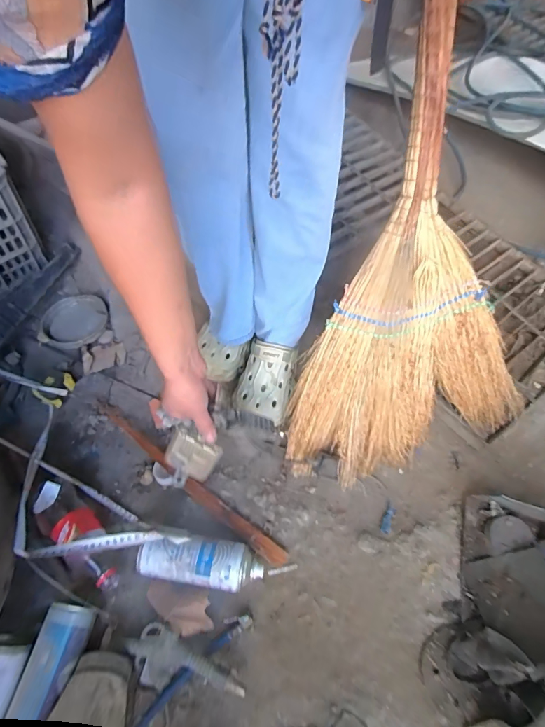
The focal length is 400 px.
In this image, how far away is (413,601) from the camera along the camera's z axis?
606mm

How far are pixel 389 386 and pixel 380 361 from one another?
54mm

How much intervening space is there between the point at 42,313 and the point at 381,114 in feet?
4.016

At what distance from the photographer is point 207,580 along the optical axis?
57.6cm

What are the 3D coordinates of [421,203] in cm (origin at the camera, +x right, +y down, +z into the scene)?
(20.6, -22.2, 55.7)

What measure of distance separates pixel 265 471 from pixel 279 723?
13.33 inches

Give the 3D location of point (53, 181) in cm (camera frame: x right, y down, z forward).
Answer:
(-60.8, -50.7, 111.6)

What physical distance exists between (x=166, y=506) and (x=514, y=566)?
54.9 cm

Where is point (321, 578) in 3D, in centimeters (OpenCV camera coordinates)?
(7.5, 33.1, 61.9)

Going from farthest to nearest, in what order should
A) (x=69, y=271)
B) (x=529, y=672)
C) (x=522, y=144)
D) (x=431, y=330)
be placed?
1. (x=522, y=144)
2. (x=69, y=271)
3. (x=431, y=330)
4. (x=529, y=672)

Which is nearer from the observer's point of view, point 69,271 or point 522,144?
point 69,271

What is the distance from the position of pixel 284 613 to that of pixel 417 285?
532 millimetres

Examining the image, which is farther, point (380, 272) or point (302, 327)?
point (302, 327)

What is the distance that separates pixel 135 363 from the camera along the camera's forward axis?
0.845 m

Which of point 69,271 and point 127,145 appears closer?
point 127,145

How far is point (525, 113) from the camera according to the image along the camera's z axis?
1.161 m

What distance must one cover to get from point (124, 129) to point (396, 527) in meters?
0.654

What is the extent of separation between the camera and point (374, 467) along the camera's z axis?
28.32 inches

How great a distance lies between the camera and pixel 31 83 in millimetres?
221

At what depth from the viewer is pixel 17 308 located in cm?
82.4

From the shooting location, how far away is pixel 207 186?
1.535ft

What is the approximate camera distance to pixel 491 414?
75.0cm

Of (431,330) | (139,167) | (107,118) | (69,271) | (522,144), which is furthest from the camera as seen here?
(522,144)
